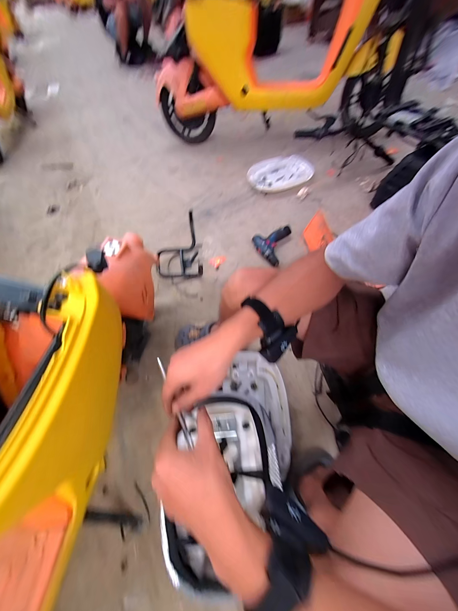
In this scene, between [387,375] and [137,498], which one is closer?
[387,375]

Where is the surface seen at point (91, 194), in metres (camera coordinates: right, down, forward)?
(-0.908, -0.733, 1.413)

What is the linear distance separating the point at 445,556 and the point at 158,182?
1716mm

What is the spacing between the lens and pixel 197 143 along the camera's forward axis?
5.639 ft

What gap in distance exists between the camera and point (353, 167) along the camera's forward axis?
1.281 metres

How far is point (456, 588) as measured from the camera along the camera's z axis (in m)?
0.211

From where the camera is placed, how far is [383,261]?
0.262 m

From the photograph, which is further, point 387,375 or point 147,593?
point 147,593

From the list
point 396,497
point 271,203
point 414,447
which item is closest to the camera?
point 396,497

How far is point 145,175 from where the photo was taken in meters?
1.353

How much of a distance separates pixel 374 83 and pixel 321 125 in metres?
0.550

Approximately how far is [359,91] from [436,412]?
1.815 m

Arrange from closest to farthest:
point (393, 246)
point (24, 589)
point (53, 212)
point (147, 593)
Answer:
point (393, 246)
point (24, 589)
point (147, 593)
point (53, 212)

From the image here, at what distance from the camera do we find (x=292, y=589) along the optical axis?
16.7 cm

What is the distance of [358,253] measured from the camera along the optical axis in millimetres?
284

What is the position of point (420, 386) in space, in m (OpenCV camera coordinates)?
(0.244, 0.103, 0.273)

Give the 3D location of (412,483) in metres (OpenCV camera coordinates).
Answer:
(0.239, 0.231, 0.279)

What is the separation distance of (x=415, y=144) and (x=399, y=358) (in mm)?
1093

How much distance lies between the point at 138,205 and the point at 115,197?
18.3cm

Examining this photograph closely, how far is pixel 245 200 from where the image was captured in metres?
1.222

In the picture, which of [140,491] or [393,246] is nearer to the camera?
[393,246]

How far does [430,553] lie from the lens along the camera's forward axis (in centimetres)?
22.5

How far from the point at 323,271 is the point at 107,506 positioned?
802 millimetres
